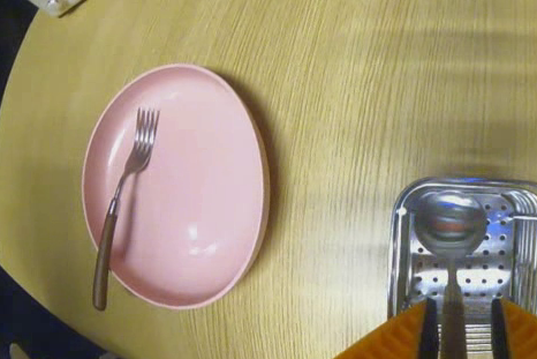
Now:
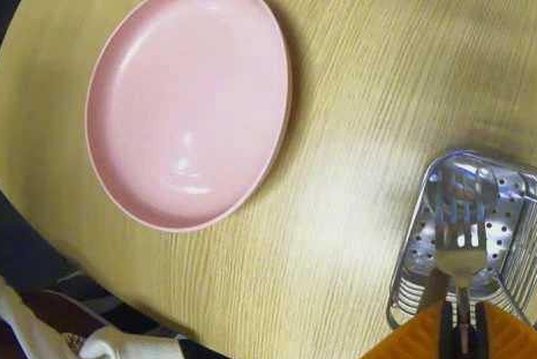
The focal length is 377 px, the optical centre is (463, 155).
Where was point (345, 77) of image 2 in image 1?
[316, 136]
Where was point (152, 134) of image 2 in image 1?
[151, 220]
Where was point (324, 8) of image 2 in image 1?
[283, 77]
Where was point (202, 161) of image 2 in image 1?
[201, 238]
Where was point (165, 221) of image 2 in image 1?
[179, 300]
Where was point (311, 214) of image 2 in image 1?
[315, 273]
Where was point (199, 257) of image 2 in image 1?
[219, 330]
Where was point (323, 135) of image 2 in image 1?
[307, 199]
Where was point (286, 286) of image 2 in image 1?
[309, 347]
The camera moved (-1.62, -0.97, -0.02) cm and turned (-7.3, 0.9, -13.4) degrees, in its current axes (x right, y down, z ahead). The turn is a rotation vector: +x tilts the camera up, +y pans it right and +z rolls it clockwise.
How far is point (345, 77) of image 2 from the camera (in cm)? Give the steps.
Match in image 1: (316, 136)
Lens distortion: too large to triangulate
Depth by eye ≈ 24.4 cm
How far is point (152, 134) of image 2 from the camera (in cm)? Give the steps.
Match in image 1: (151, 220)
Lens distortion: too large to triangulate
Depth by eye ≈ 22.4 cm
